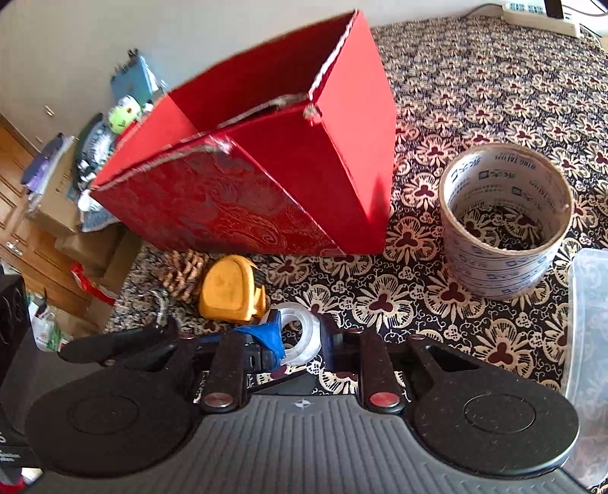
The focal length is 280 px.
Operator: Nearer to camera: pixel 358,420, or pixel 418,267?
Robot: Pixel 358,420.
Operator: For this photo, is pixel 244,234 or pixel 467,378 closer to the camera?
Robot: Pixel 467,378.
Operator: Between pixel 122,301 and pixel 511,194, which is at greater depth?
Robot: Pixel 122,301.
